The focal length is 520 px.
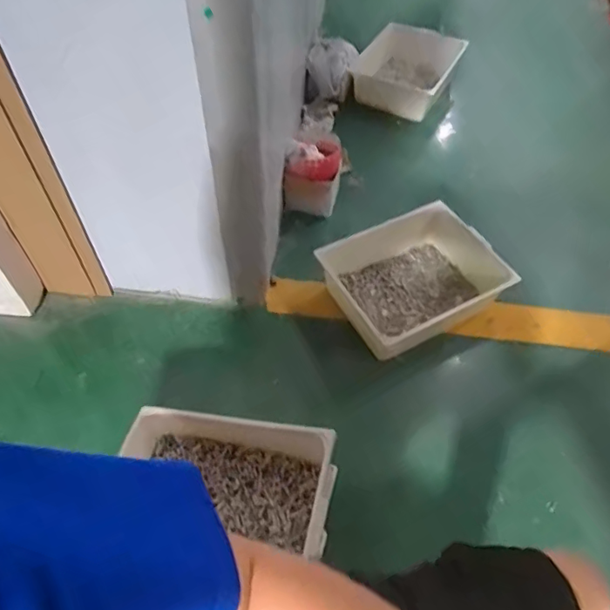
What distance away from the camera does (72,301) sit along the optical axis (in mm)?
1181

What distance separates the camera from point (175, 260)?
1.12m

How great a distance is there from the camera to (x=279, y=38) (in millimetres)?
1175

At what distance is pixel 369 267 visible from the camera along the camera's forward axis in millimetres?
1285

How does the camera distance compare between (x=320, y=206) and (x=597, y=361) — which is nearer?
(x=597, y=361)

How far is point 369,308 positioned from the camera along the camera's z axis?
1206 millimetres

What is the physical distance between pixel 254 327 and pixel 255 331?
0.47 inches

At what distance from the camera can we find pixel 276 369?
1.22 m

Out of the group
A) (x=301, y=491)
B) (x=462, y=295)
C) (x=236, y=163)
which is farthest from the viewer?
(x=462, y=295)

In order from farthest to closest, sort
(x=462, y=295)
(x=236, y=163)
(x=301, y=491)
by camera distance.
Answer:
(x=462, y=295) → (x=236, y=163) → (x=301, y=491)

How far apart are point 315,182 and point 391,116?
49.6cm

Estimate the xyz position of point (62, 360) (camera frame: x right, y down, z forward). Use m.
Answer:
(-0.520, 0.119, 1.125)

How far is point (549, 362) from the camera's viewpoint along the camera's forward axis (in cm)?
112.2

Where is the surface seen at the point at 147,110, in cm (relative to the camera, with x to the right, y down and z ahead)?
(-21.7, -26.9, 72.5)

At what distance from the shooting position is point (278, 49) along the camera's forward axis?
1197 mm

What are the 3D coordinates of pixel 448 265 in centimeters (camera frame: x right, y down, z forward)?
(34.7, -9.6, 127.1)

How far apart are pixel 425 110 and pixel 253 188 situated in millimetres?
855

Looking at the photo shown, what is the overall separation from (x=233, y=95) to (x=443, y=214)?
0.62 metres

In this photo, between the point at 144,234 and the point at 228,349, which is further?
the point at 228,349

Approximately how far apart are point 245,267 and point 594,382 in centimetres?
77.6

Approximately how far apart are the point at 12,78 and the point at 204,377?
69.7 cm

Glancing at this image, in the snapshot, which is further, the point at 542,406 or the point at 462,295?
the point at 462,295

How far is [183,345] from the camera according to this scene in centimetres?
114.9
